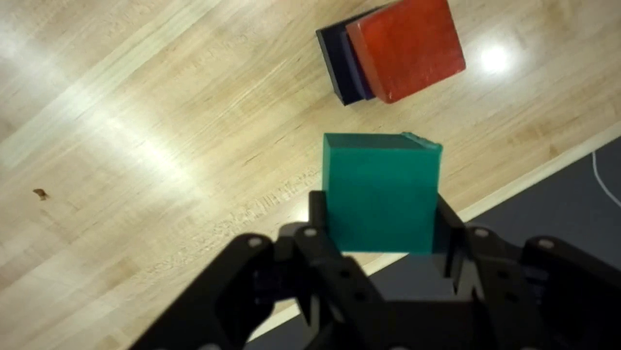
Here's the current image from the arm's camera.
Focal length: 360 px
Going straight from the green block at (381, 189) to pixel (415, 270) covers thirty-six centimetres.
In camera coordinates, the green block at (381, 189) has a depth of fourteen centimetres.
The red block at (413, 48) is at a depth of twenty centimetres.
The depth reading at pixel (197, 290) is nine centimetres.
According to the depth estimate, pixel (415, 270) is forty-six centimetres from the camera.
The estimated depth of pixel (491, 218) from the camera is forty-six centimetres.
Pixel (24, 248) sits forty-three centimetres from the camera.
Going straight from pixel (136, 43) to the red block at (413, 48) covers twenty-eight centimetres.
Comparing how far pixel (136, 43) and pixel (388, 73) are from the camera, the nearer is pixel (388, 73).
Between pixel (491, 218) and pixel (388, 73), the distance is thirty-three centimetres.
